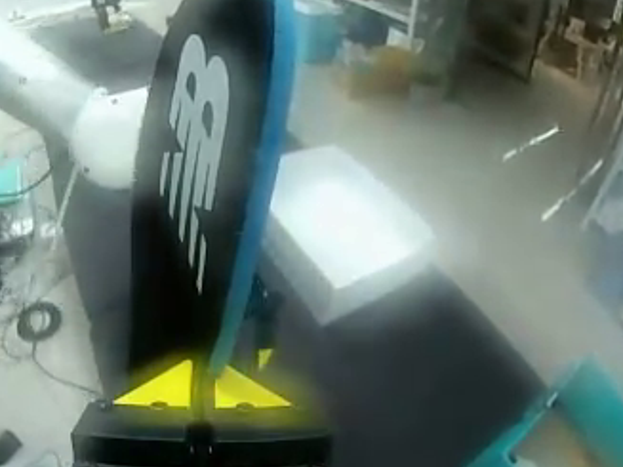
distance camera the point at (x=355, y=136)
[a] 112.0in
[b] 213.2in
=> a
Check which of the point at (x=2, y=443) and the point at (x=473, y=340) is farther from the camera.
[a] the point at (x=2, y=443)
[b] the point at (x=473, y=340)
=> a
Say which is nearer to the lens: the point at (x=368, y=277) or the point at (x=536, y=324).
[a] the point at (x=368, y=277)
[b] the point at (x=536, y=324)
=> a
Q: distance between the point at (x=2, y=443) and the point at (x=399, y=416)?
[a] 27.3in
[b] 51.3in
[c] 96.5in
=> b
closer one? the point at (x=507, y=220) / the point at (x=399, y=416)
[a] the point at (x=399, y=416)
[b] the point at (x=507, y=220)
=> a
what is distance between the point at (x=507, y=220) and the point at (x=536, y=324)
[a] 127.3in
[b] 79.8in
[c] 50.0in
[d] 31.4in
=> d
